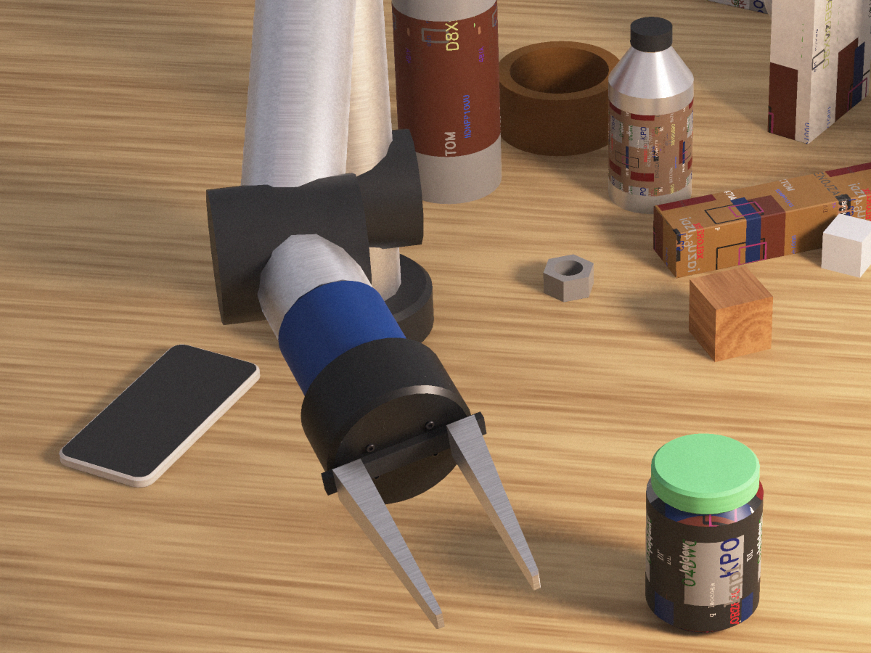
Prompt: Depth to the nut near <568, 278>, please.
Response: About 6.1 ft.

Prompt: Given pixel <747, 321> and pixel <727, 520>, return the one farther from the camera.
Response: Pixel <747, 321>.

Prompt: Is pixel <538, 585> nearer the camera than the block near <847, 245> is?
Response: Yes.

